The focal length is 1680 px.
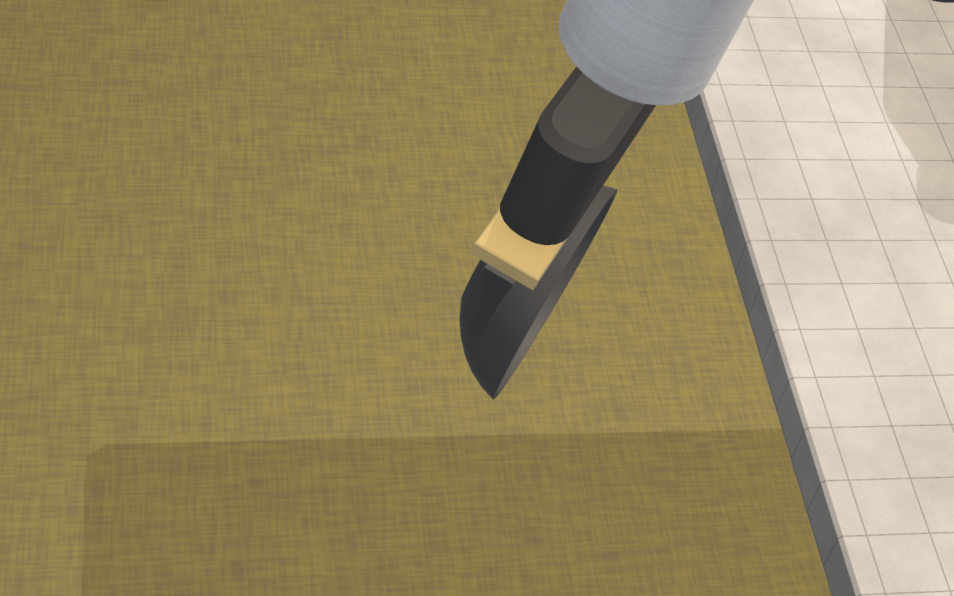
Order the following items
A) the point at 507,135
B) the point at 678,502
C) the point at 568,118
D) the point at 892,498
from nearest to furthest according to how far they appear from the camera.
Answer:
the point at 568,118 → the point at 892,498 → the point at 678,502 → the point at 507,135

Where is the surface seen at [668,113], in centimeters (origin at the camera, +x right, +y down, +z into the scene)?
(27.4, -26.3, 239.5)

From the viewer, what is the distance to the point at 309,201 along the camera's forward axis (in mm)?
2188

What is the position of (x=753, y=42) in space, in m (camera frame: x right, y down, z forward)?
(0.178, -0.165, 1.082)

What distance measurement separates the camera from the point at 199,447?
6.260 feet

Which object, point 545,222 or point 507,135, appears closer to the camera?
point 545,222

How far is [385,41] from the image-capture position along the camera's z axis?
2.420m

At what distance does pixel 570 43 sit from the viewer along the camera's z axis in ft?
1.718

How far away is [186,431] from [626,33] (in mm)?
1483

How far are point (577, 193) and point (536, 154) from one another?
1.8cm

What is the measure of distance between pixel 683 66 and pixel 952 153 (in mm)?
571

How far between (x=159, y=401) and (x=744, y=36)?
1054mm

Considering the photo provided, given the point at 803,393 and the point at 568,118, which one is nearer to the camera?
the point at 568,118

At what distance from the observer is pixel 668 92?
20.47 inches

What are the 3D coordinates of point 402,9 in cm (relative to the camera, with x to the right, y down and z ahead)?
(-11.0, -42.5, 247.3)

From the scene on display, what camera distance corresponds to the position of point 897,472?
2.828 ft

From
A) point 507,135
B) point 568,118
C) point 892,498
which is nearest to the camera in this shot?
point 568,118

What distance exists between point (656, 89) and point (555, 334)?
1577 millimetres

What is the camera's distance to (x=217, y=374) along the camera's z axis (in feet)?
6.498

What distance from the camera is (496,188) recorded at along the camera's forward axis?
7.380 ft

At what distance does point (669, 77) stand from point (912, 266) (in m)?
0.491

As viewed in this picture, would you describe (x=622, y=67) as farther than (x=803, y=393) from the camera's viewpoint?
No

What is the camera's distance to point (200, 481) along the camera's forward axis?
1.878 metres
